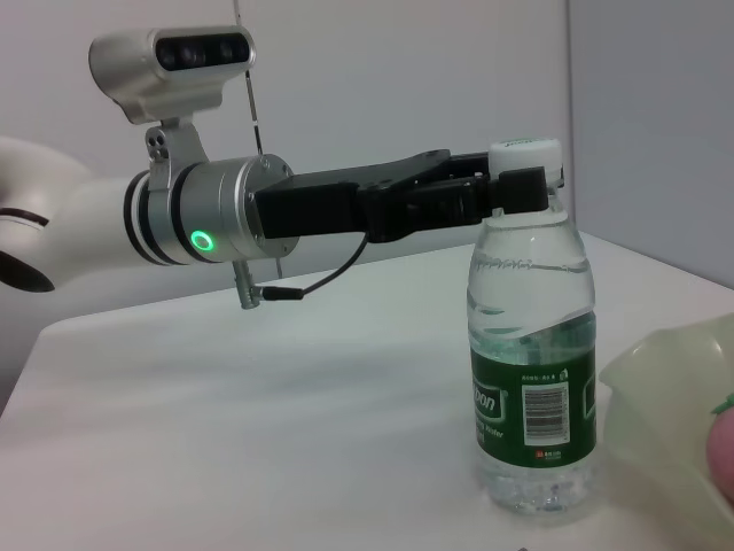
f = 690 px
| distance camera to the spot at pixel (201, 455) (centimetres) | 43.6 |
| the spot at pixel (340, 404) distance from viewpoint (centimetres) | 47.7 |
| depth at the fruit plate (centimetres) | 38.5 |
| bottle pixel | (533, 367) |
